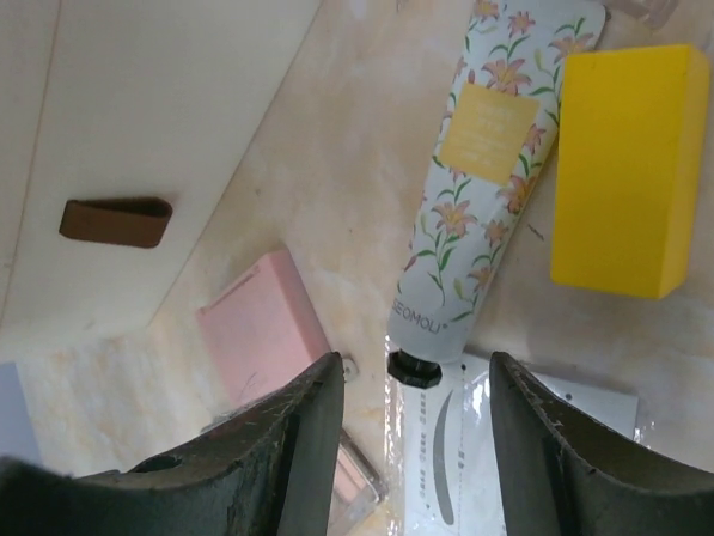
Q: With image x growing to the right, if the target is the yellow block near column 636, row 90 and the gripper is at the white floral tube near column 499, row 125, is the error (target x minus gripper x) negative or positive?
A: positive
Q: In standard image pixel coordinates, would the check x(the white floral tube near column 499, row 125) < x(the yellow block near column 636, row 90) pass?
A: yes
